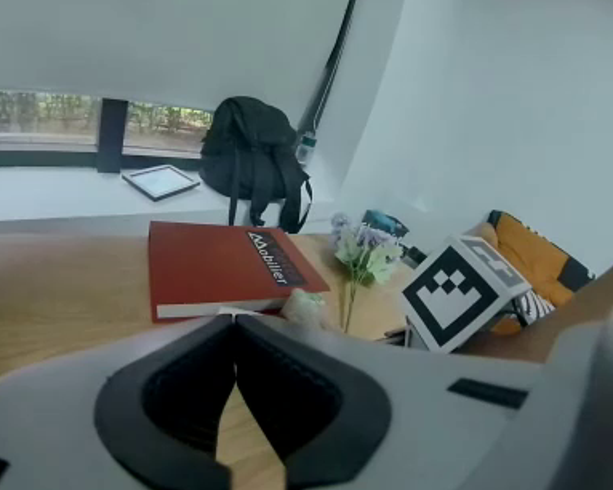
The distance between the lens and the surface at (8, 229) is 9.2 in.
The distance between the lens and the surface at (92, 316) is 7.5 in.
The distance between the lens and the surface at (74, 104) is 15.8 in.
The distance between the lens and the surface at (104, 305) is 8.3 in.
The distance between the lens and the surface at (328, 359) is 3.1 in.
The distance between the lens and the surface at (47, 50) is 8.2 in.
